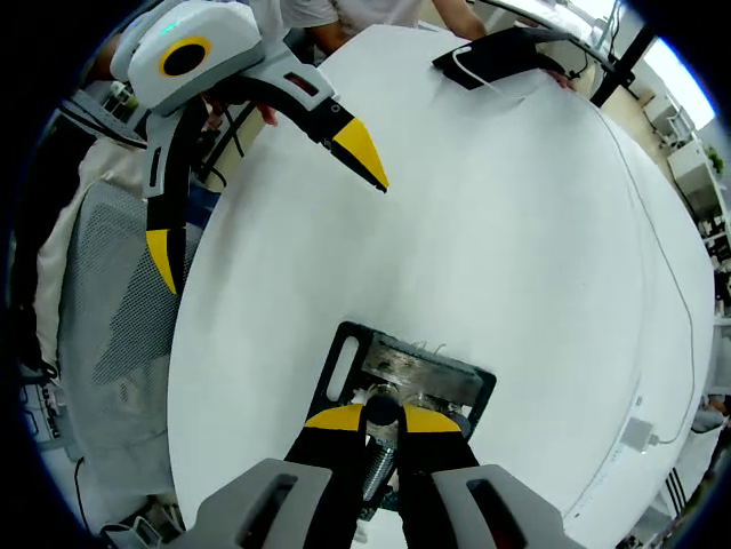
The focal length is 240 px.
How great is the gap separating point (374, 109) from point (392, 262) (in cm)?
17.9

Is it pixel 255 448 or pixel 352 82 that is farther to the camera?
pixel 352 82

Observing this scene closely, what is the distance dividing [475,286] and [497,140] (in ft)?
0.548

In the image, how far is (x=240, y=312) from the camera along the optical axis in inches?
7.77

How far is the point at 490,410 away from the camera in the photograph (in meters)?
0.176

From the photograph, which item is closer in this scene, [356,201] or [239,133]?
[356,201]

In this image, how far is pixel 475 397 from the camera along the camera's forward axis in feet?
0.453

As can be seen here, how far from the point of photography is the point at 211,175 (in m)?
0.993

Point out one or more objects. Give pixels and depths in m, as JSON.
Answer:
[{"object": "dark rubber stopper", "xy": [382, 407], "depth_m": 0.115}]

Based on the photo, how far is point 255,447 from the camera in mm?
183

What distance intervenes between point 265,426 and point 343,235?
191mm

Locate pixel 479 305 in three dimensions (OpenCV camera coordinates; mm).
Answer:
(83, 13, 187)

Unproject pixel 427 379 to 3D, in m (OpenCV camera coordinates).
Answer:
(0.031, 0.055, 0.141)

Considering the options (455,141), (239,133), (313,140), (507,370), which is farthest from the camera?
(239,133)

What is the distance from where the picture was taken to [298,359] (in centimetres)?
19.0

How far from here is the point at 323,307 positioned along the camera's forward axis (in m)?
0.193

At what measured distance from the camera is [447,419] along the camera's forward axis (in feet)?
0.288

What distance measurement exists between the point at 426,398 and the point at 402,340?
0.058 metres
